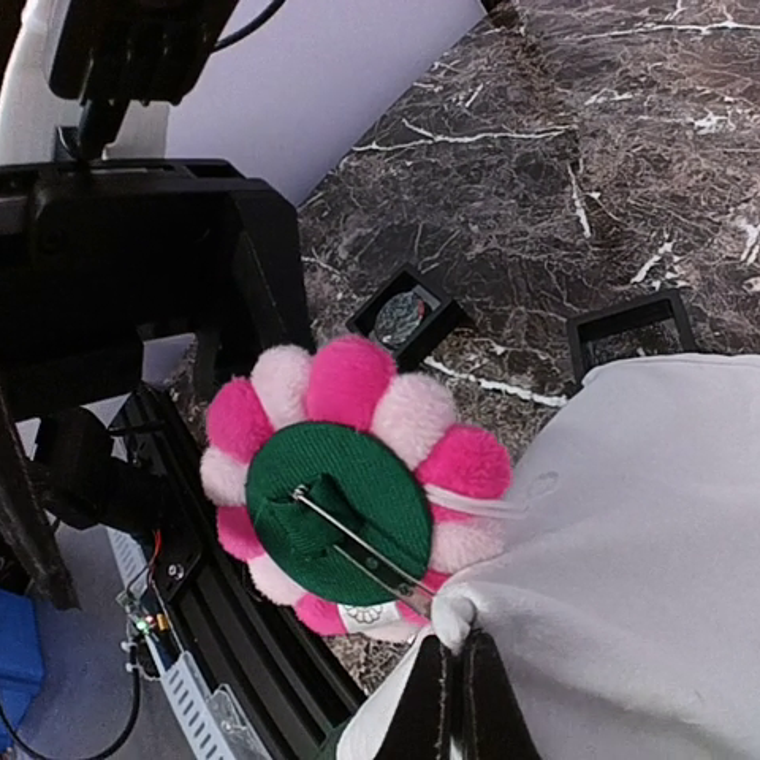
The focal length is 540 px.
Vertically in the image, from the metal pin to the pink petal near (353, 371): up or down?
up

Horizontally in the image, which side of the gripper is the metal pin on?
left

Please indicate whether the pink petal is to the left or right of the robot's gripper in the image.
left

